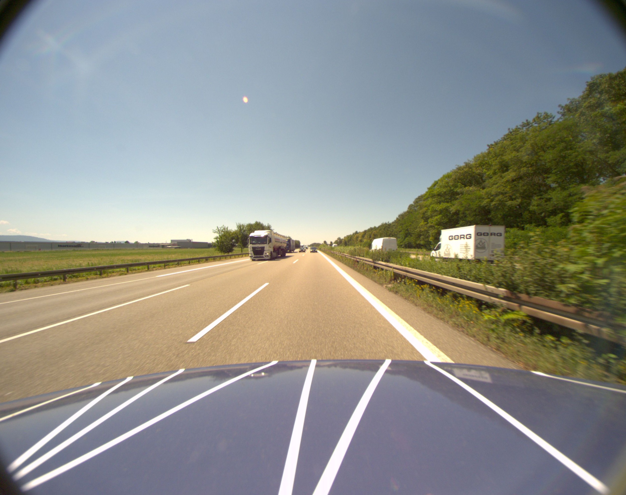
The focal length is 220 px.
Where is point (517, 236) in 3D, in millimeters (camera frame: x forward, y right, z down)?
(13566, 12520, -821)

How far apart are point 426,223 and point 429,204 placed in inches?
174

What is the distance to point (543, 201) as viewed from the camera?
29.5 metres

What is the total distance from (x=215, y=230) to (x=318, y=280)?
139ft

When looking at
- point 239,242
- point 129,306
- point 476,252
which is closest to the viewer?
point 129,306

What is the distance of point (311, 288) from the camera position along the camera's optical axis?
8544 millimetres

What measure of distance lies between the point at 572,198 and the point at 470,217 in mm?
15947

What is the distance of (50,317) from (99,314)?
1067 millimetres

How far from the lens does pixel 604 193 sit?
2364 cm

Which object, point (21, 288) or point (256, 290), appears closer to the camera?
point (256, 290)

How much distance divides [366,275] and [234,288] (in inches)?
268

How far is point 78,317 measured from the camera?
5.73 metres

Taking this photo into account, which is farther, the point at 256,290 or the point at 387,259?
the point at 387,259

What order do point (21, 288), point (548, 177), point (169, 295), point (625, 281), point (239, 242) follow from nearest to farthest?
point (625, 281) → point (169, 295) → point (21, 288) → point (548, 177) → point (239, 242)

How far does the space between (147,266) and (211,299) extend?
14.9 meters

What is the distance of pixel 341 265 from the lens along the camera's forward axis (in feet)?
60.7

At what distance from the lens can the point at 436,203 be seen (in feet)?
160

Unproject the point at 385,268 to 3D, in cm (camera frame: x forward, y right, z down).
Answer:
(974, 317, 82)

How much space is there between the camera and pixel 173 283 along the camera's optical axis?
1094 centimetres

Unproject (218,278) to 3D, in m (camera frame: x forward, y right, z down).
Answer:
(12.32, -5.34, 1.61)

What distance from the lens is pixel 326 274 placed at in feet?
41.8

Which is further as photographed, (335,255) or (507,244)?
(335,255)

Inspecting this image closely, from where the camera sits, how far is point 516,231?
13509 mm
